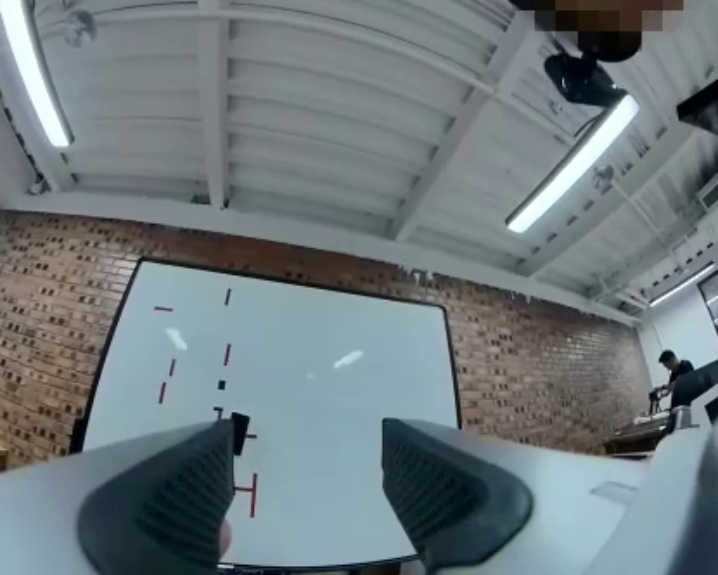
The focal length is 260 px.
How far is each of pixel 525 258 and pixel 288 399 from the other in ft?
10.56

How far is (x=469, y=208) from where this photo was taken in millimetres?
2276

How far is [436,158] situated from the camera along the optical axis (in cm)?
178.7

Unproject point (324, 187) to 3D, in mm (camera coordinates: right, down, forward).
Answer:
(-259, -800, 2013)

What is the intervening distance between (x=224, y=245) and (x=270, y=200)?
0.62 metres

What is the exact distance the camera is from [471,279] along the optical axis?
2461 mm

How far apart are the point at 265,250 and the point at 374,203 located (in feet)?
3.30

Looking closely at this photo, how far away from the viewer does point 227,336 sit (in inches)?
28.20

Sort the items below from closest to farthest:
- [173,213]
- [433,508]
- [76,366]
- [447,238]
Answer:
[433,508] < [76,366] < [173,213] < [447,238]

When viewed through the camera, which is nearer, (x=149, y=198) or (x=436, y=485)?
(x=436, y=485)

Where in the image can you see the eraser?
[236,432]

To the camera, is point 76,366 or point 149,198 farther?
point 149,198

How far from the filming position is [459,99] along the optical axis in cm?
147.4

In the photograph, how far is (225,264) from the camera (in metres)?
1.60

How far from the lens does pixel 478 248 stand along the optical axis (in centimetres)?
277.0

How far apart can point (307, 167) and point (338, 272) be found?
2.712 feet

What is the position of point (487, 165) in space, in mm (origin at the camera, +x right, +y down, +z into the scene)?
(1011, -934, 1897)

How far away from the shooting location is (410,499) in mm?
75
